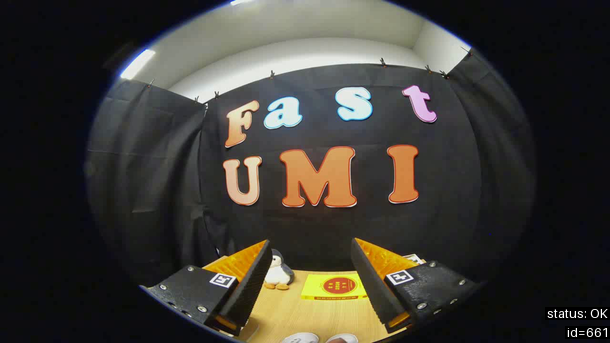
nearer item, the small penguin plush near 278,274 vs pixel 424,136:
The small penguin plush near 278,274
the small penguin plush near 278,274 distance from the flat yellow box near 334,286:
22.7 cm
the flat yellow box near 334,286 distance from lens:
46.1 cm
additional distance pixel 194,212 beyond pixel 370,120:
15.9 cm
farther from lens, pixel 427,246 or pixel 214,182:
Pixel 214,182
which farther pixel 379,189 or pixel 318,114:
Pixel 318,114
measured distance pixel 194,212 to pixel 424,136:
151.3 cm
